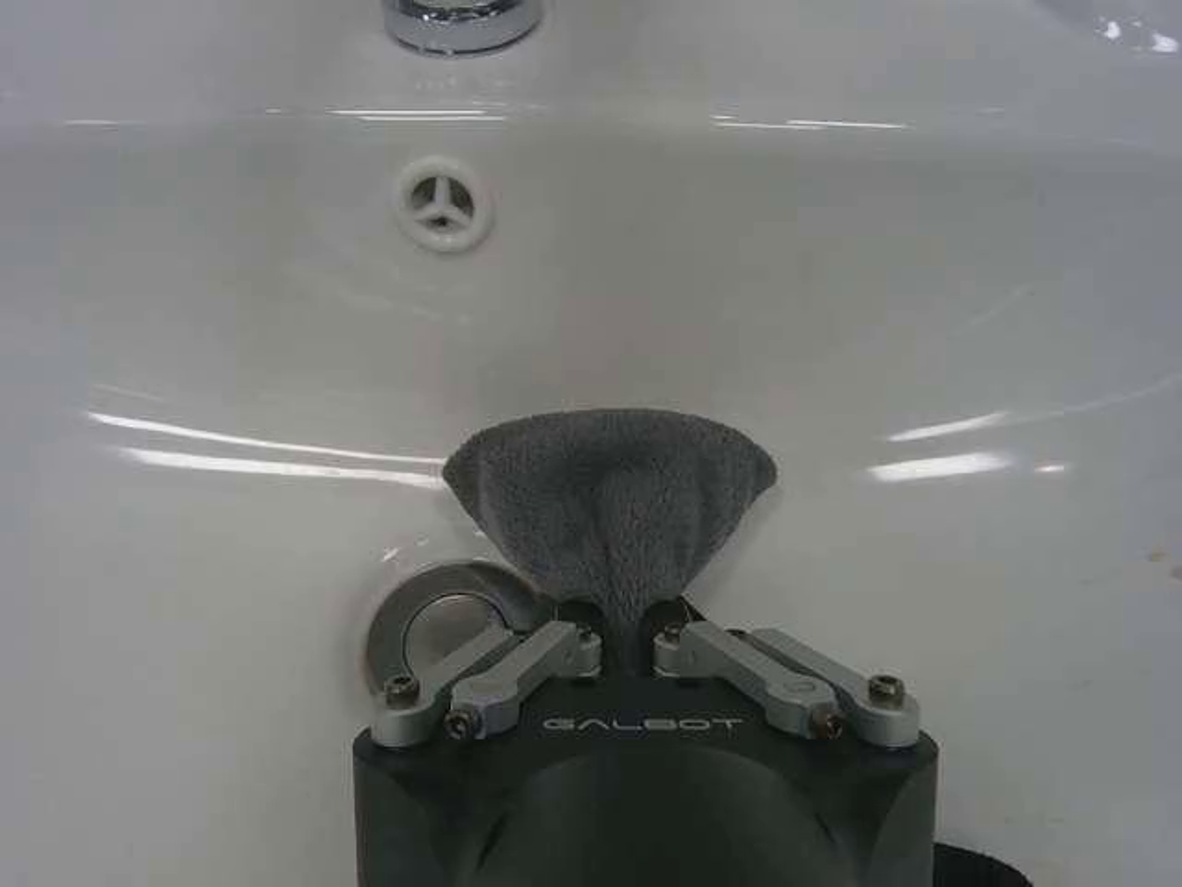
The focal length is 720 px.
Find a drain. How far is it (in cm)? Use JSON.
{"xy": [440, 198], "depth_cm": 19.8}
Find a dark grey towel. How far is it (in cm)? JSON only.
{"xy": [610, 507], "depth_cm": 18.2}
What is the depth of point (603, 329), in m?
0.226
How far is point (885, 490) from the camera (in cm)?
24.0
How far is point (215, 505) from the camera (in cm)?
24.5
